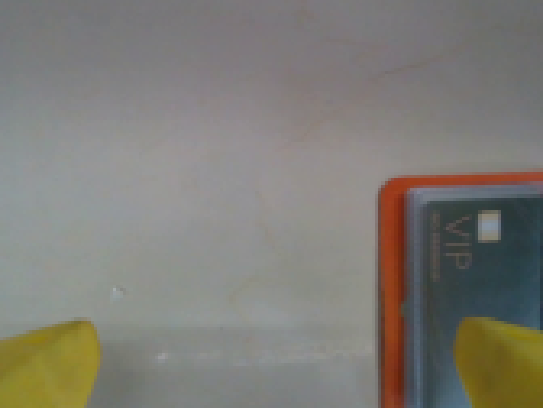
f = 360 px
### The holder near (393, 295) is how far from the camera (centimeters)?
13.8 cm

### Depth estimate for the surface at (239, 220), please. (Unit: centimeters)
13.0 cm

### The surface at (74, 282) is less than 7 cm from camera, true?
no

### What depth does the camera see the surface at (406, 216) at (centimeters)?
13.6 cm

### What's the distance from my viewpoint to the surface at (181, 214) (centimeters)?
12.7 cm

